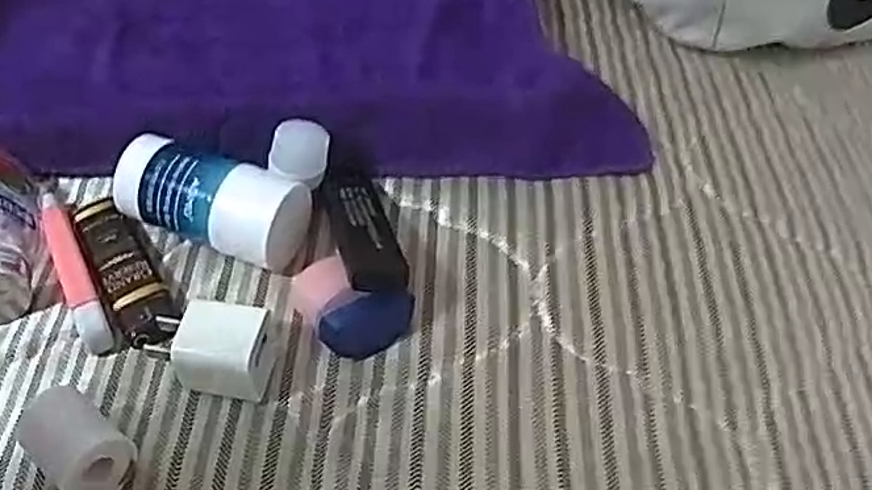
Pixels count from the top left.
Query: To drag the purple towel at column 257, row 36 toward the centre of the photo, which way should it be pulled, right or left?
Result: right
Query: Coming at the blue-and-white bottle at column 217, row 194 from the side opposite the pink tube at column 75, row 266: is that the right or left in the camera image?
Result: right
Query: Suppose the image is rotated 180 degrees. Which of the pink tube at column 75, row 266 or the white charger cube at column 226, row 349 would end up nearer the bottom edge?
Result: the pink tube
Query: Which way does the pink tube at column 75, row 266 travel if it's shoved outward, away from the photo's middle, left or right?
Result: left
